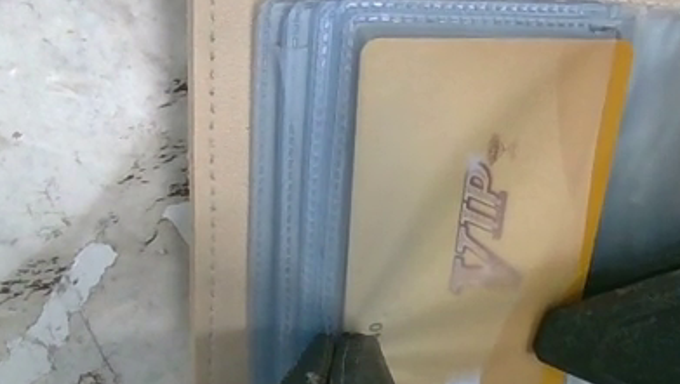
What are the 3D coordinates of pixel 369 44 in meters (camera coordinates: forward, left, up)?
(0.132, -0.005, 0.025)

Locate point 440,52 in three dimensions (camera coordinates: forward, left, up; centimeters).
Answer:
(13.6, -1.8, 2.5)

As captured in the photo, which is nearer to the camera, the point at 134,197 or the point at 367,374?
the point at 367,374

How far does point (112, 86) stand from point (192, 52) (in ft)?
0.049

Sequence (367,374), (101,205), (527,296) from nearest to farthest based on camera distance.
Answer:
(367,374), (101,205), (527,296)

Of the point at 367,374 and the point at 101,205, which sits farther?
the point at 101,205

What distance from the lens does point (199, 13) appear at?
5.11 inches

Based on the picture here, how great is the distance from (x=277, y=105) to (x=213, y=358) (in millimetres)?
52

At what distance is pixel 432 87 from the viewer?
0.138m

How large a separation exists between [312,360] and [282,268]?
0.025 meters

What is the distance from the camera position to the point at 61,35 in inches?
5.03

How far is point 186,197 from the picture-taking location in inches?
5.57

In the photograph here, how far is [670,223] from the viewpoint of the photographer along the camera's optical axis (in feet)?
0.566

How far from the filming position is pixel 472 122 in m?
0.142

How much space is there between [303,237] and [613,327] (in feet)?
0.216

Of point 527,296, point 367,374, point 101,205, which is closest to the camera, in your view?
point 367,374

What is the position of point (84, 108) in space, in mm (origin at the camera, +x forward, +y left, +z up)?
(132, 43, 14)

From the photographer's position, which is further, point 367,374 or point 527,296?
point 527,296

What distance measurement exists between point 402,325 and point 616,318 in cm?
4.4

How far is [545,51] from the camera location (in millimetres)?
142

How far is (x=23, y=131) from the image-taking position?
0.426 ft

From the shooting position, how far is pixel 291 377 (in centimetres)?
11.4

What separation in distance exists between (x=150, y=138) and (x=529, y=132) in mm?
71
